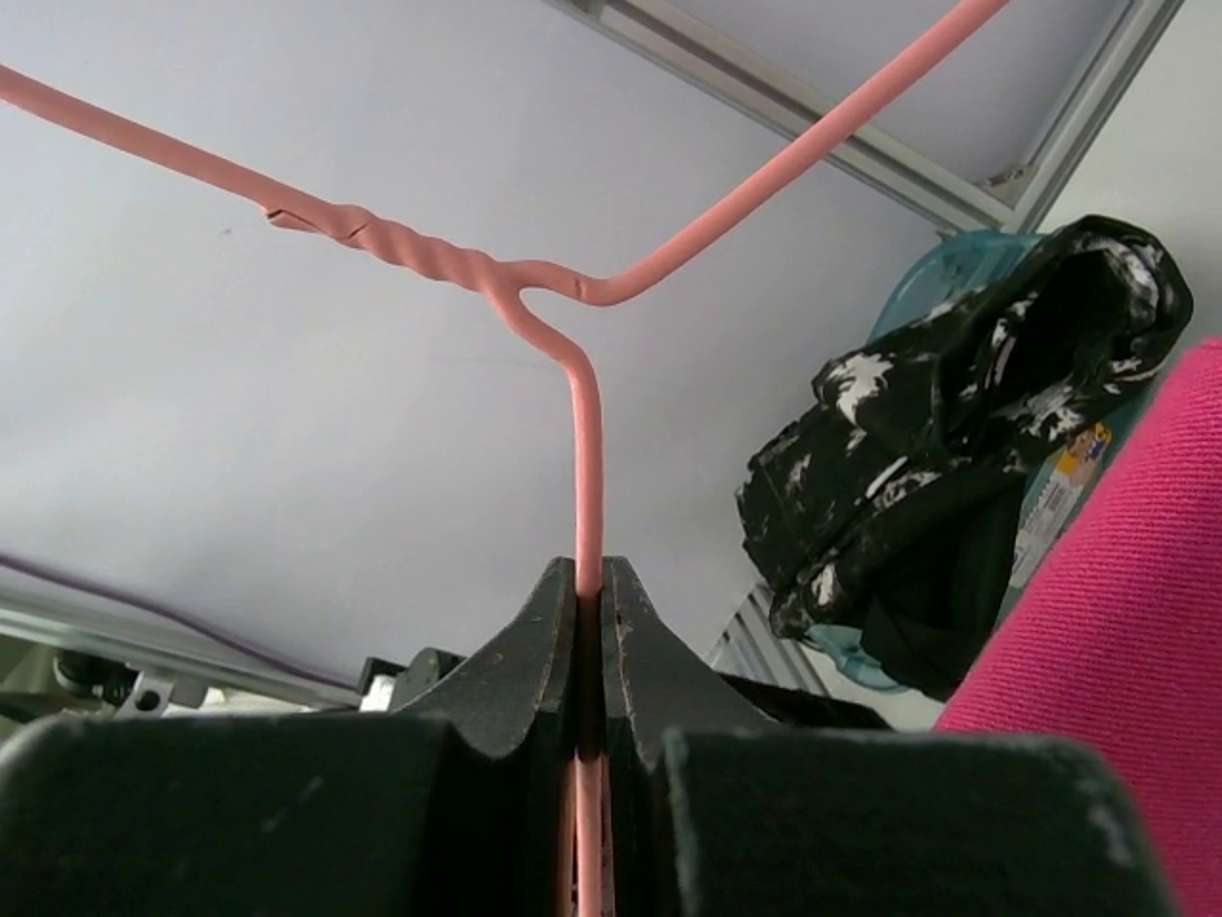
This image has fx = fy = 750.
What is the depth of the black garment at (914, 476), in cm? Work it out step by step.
Actual size ≈ 30.5 cm
Opposite edges: (822, 621), (1077, 222)
Apparent size = sqrt((1077 - 822)^2 + (621 - 222)^2) = 474 px
Depth = focal length * actual size / apparent size = 750 * 30.5 / 474 = 48.3 cm
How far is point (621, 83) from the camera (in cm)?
61.2
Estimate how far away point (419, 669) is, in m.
0.322
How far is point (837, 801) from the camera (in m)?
0.032
